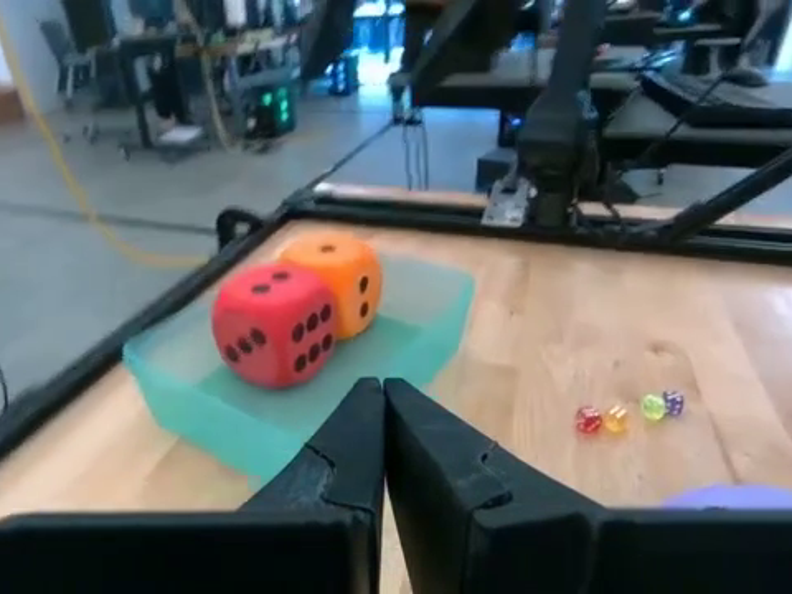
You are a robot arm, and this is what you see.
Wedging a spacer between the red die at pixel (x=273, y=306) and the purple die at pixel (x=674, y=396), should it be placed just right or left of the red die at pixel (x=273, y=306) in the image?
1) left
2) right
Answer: 2
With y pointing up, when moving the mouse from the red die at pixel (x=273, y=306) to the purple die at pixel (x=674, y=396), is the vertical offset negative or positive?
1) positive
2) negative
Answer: 2
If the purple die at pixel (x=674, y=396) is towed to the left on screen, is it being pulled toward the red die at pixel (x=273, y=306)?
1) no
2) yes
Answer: 2
